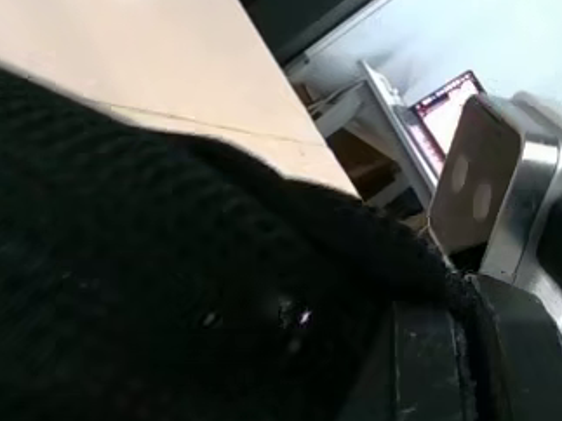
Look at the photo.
Depth reading at pixel (533, 350), in centimeters? Number only. Answer: 6.9
distance pixel (240, 308) and pixel (439, 343)
Measure in centimeters. Number only. Answer: 3.1
Could you estimate how far pixel (550, 395) is from the camera, in centimeters? Number only. Answer: 6.3
What depth does the camera see pixel (439, 343) at, in centimeters? Number only. Answer: 7.1
